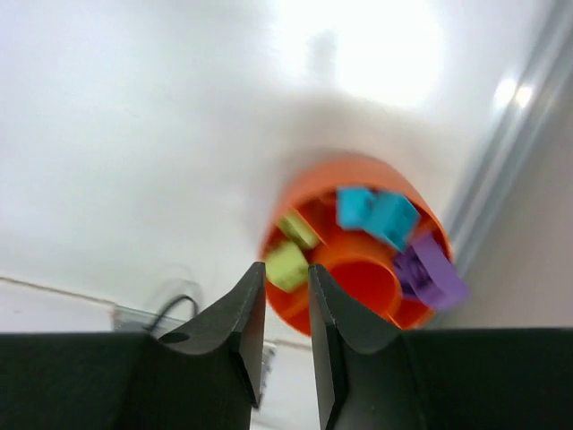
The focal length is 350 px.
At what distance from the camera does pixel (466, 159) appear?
approx. 321 mm

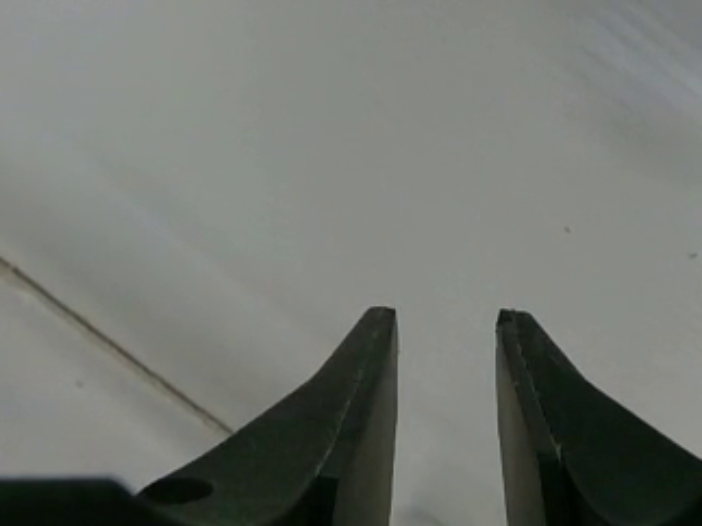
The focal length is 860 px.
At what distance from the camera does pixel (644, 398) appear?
approx. 302 mm

